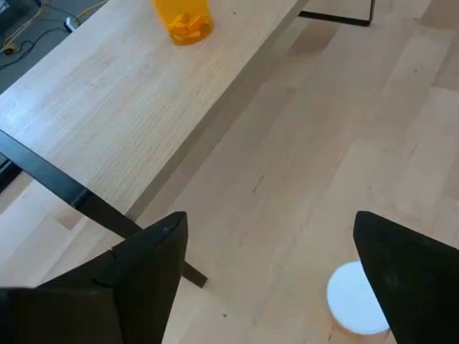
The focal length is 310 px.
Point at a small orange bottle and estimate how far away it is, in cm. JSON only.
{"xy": [184, 13], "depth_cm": 22.7}
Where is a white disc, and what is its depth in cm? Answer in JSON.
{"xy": [356, 311], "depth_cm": 19.2}
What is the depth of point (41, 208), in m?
0.38
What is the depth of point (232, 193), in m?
0.34
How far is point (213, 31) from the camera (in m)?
0.25
